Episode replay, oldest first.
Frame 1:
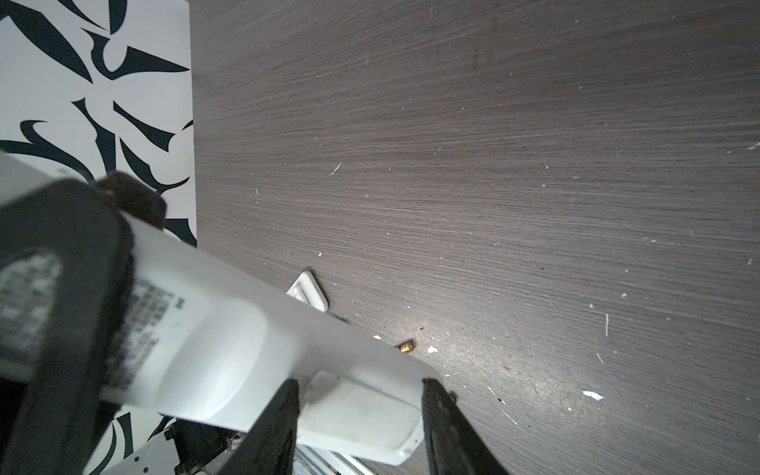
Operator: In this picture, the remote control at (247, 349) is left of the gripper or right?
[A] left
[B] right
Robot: A
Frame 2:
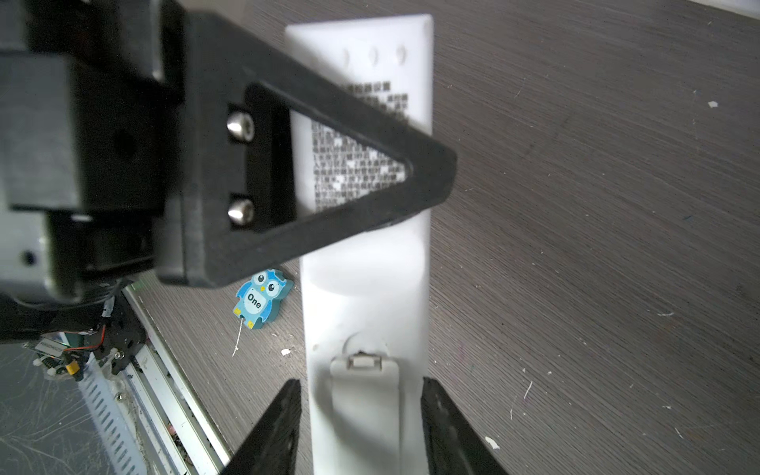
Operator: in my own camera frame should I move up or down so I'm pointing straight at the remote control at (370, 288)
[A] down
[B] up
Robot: B
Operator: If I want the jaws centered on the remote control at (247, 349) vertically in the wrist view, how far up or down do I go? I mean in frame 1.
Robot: Up: 1.9 centimeters
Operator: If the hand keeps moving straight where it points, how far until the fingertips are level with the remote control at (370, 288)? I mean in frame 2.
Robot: 1.5 centimeters
